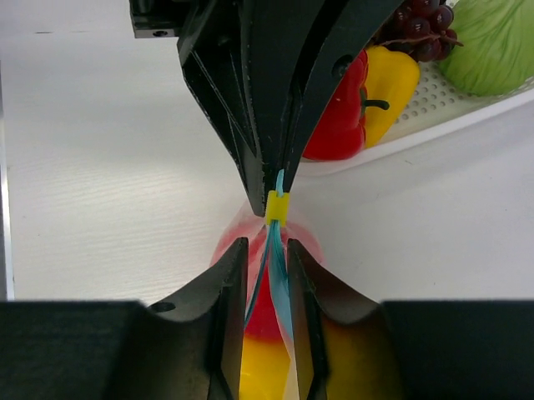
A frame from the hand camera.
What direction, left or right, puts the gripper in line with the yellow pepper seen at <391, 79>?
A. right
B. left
A. right
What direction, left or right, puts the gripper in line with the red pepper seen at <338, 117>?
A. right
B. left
A. right
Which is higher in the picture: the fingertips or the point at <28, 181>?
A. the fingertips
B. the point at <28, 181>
B. the point at <28, 181>
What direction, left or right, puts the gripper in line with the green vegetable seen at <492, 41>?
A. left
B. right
B. right
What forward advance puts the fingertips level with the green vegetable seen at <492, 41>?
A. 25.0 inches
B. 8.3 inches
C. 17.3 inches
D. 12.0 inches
B. 8.3 inches
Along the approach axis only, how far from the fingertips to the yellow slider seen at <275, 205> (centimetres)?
0.9 centimetres
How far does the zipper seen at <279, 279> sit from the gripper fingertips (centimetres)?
1.6 centimetres
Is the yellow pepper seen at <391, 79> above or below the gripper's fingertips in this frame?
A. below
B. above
B. above
